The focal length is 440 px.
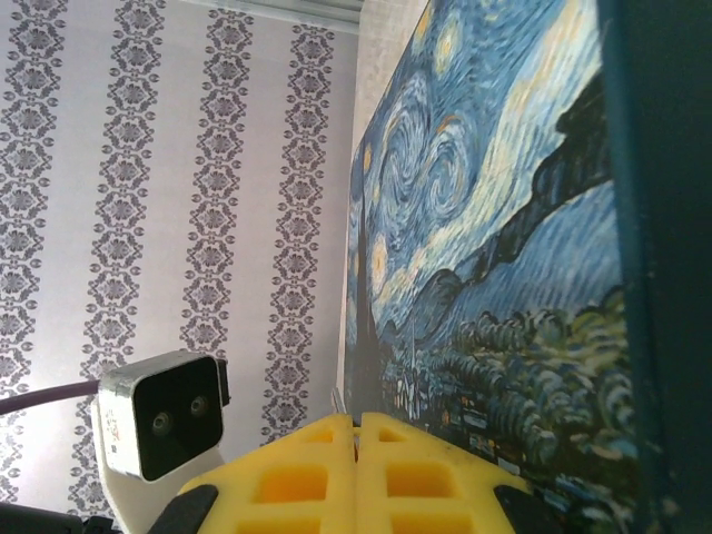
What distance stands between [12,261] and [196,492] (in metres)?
0.732

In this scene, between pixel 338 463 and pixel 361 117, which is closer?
pixel 338 463

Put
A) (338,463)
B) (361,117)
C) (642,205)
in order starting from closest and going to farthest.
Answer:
1. (642,205)
2. (338,463)
3. (361,117)

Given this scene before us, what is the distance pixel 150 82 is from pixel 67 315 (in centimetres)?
37.2

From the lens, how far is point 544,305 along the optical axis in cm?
6.4

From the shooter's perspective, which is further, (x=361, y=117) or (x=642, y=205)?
(x=361, y=117)

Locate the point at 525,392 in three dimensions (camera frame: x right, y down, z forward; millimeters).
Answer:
(26, 18, 67)

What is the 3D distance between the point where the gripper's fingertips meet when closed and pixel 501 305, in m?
0.042

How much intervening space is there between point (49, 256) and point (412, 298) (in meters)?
0.690

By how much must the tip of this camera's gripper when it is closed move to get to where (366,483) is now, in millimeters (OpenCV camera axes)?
(1, -4, -29)

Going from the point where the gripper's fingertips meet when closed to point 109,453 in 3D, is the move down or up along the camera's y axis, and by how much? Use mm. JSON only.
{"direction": "down", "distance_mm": 35}

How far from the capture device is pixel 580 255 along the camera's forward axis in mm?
57

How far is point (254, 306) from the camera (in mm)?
688

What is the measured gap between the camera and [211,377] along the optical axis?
190 millimetres

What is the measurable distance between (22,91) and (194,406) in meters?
0.691

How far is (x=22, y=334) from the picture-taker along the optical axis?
0.623m

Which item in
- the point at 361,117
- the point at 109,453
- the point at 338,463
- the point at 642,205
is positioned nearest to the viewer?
the point at 642,205

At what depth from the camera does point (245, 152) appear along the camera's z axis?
0.696m

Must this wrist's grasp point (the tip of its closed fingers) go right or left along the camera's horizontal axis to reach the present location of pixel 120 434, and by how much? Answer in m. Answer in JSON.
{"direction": "left", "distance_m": 0.089}

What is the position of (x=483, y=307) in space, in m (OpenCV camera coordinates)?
(0.024, 0.007, 0.082)

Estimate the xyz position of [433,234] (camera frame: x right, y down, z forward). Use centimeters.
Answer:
(1.9, -0.9, 10.9)

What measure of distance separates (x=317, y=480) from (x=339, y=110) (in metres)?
0.722

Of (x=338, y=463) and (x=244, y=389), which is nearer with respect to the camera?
(x=338, y=463)

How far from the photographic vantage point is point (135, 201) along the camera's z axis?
0.659m

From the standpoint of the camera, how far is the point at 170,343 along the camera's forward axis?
2.176ft

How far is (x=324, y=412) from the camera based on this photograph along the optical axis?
27.56 inches

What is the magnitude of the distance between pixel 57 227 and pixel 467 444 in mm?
724
